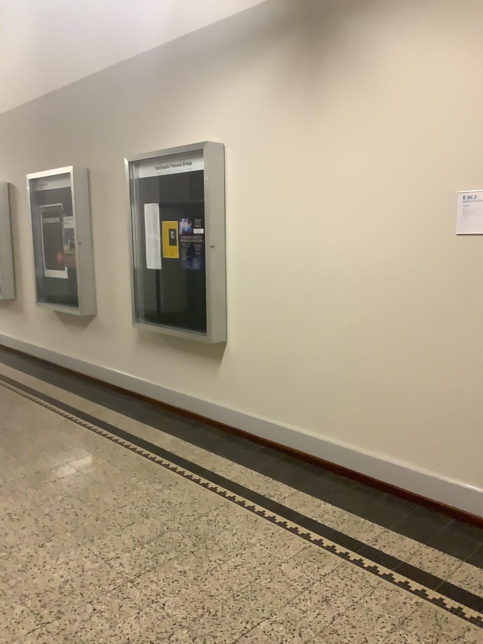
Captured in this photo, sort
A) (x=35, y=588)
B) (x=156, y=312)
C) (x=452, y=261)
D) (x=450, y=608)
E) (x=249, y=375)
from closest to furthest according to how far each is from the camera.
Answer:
(x=450, y=608), (x=35, y=588), (x=452, y=261), (x=249, y=375), (x=156, y=312)

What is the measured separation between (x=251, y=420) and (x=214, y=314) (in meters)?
0.85

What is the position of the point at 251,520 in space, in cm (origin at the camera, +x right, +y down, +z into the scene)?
(6, 111, 290)

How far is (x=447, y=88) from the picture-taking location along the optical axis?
2.71 m

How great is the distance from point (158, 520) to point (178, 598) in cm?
66

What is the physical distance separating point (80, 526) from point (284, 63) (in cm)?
304

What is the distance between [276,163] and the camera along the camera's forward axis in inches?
142

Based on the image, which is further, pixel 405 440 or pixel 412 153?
pixel 405 440

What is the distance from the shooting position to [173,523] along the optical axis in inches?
114

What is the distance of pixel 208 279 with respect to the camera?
13.2 ft

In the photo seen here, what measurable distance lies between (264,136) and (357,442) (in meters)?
2.12

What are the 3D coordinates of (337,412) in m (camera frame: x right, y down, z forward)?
(0.63, 0.63, 3.48)

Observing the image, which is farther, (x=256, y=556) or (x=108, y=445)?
(x=108, y=445)

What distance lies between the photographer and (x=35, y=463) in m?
3.67

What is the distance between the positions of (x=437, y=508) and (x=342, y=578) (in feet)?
2.83

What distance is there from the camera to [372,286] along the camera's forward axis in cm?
319

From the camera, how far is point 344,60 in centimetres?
314

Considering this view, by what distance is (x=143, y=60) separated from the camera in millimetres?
4590

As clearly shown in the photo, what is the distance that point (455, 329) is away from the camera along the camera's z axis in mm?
2859

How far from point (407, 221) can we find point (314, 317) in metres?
0.88

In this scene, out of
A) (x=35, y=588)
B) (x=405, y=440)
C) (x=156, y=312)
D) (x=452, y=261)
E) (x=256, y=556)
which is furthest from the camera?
(x=156, y=312)

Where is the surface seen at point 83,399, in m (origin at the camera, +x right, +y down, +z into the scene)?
(-1.44, 0.78, 4.93)

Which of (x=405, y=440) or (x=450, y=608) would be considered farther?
(x=405, y=440)
